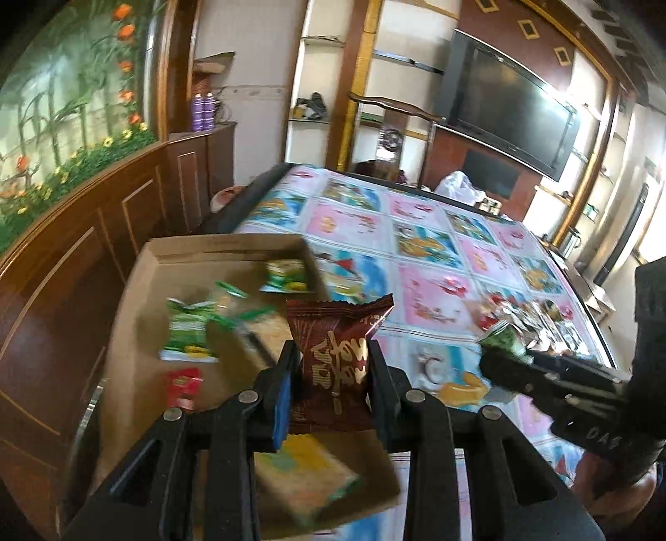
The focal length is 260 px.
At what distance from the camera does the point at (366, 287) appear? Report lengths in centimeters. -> About 33.2 cm.
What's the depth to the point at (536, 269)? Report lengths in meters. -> About 0.462 m.
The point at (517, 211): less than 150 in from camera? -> Yes.
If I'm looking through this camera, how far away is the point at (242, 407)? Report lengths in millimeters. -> About 72 mm.
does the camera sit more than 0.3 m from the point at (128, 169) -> Yes.
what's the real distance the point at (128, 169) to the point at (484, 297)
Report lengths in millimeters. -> About 1228 mm.
